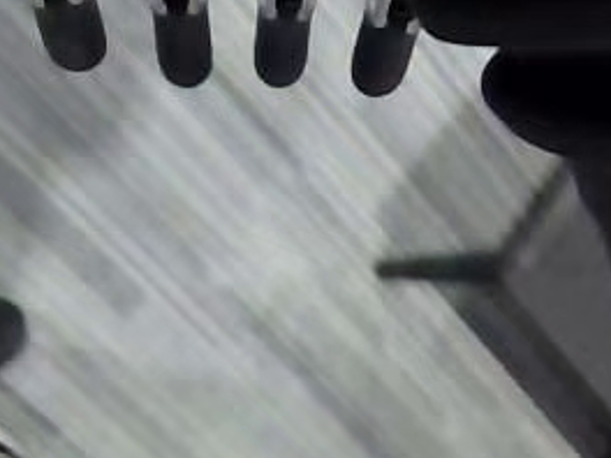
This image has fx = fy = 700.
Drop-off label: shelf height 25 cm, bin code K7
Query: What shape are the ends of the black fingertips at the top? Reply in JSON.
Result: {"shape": "rounded"}
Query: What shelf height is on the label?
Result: 25 cm
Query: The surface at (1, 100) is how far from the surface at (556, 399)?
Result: The distance separating the surface at (556, 399) and the surface at (1, 100) is roughly 27.0 inches.
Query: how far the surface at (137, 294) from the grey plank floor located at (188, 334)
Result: The real-world distance between the surface at (137, 294) and the grey plank floor located at (188, 334) is approximately 2.4 inches.
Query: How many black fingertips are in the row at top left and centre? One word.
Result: Four
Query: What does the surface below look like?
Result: It is a pale grey surface with diagonal streaks, like wood grain.
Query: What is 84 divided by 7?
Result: 84 divided by 7 is 12.
